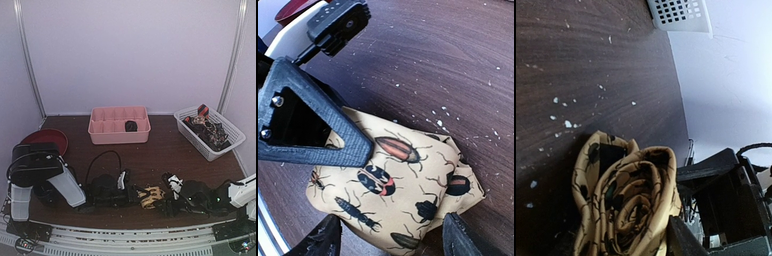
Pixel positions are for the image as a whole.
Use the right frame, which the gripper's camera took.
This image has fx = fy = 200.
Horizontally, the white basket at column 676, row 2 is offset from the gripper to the right.
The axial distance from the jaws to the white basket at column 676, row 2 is 30.3 centimetres.
